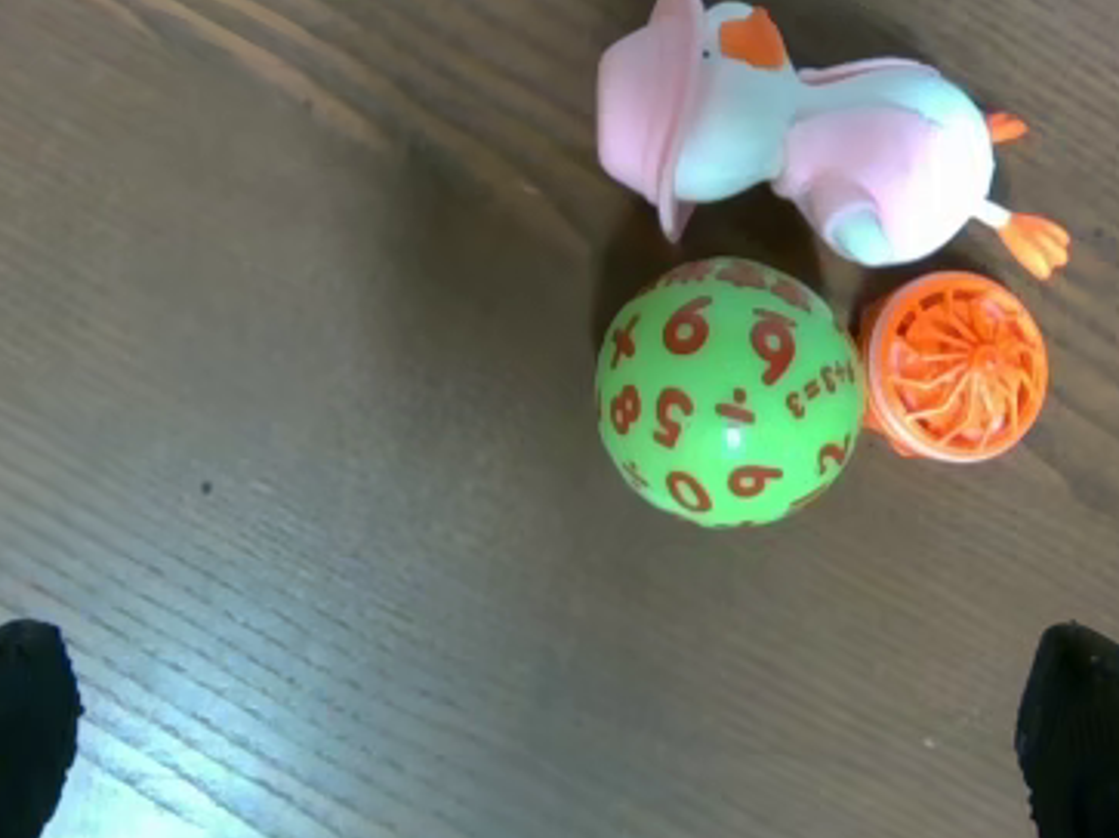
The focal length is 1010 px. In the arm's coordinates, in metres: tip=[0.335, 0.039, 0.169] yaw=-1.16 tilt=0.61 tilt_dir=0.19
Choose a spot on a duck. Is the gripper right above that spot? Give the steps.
Duck: pixel (864, 137)
Spot straight below the gripper: (425, 537)
Error right in the picture ≈ 0.104 m
Error up in the picture ≈ 0.102 m
Picture right, in the arm's axes = (cos(yaw), sin(yaw)) = (cos(-1.16), sin(-1.16)) = (0.399, -0.917)
Picture up, in the arm's axes = (-sin(yaw), cos(yaw)) = (0.917, 0.399)
Move = error right × picture right + error up × picture up = 0.104 × (0.399, -0.917) + 0.102 × (0.917, 0.399) = (0.135, -0.055) m
New position = tip + move = (0.335, 0.039) + (0.135, -0.055) = (0.470, -0.016) m
Distance to move = √(0.135² + (-0.055)²) = 0.146 m
Lined up (within 0.02 m)? 0.146 ≥ 0.02, so no
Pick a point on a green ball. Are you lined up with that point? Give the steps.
Green ball: pixel (732, 389)
Spot straight below the gripper: (425, 537)
Error right in the picture ≈ 0.063 m
Error up in the picture ≈ 0.037 m
Picture right, in the arm's axes = (cos(yaw), sin(yaw)) = (cos(-1.16), sin(-1.16)) = (0.399, -0.917)
Picture up, in the arm's axes = (-sin(yaw), cos(yaw)) = (0.917, 0.399)
Move = error right × picture right + error up × picture up = 0.063 × (0.399, -0.917) + 0.037 × (0.917, 0.399) = (0.059, -0.043) m
New position = tip + move = (0.335, 0.039) + (0.059, -0.043) = (0.394, -0.004) m
Distance to move = √(0.059² + (-0.043)²) = 0.073 m
Lined up (within 0.02 m)? 0.073 ≥ 0.02, so no
